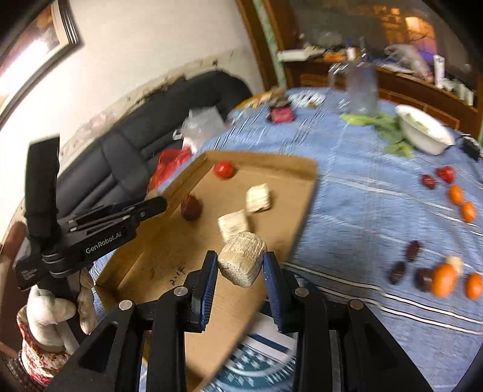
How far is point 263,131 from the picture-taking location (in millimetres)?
375

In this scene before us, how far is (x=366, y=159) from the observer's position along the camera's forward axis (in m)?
0.249

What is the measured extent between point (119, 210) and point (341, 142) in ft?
1.207

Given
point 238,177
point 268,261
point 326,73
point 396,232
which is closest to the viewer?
point 268,261

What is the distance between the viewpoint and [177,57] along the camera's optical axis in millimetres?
944

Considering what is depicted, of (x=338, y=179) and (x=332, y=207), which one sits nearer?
(x=332, y=207)

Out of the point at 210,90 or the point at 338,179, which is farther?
the point at 210,90

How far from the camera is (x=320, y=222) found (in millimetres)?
207

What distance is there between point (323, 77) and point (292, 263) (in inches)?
43.04

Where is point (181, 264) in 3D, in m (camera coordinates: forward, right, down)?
(0.219, -0.073, 0.071)

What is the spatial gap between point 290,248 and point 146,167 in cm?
97.4

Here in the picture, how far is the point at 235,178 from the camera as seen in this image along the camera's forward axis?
0.990ft

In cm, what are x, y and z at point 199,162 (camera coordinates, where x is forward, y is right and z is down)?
(32.4, -7.0, -8.3)

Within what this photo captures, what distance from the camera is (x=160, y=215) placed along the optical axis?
27.5 centimetres

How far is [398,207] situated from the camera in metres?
0.179

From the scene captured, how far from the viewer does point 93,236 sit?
0.325 ft

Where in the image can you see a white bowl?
(422, 130)

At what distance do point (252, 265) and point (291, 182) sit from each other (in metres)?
0.180
